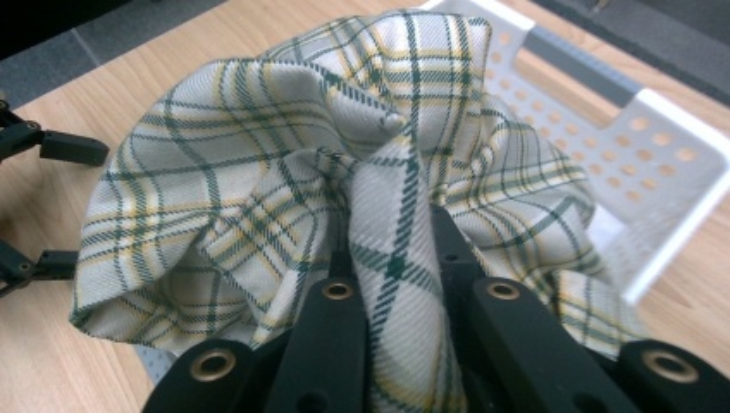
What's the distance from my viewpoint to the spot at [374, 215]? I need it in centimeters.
7.2 centimeters.
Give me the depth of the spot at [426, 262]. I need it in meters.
0.069 meters.
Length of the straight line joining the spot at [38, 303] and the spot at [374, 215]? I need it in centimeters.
29.5 centimeters.
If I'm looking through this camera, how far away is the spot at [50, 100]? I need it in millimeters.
340 millimeters.
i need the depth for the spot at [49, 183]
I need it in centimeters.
30.0 centimeters.
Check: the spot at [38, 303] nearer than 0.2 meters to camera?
No.
